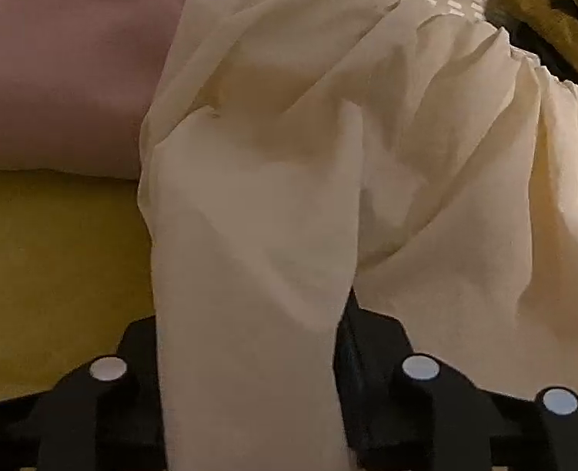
> How far away does the cream garment @ (413, 171) sit from the point where this was shot?
1) 0.156 m
2) 0.340 m
1)
> what is distance of the spot at (315, 460) to the camera
1) 0.077 m
2) 0.149 m
1)
> Give me the range from the camera to the spot at (266, 258).
1) 0.095 m
2) 0.267 m
3) 0.446 m
4) 0.159 m
1)
> Let me know how far beyond the spot at (203, 132) the spot at (108, 217) sits along the viewing direction.
1) 0.036 m
2) 0.057 m
1)
> Can you tell how far the spot at (92, 12) is from the camera?
1) 0.068 m
2) 0.031 m
3) 0.014 m
4) 0.148 m
4)
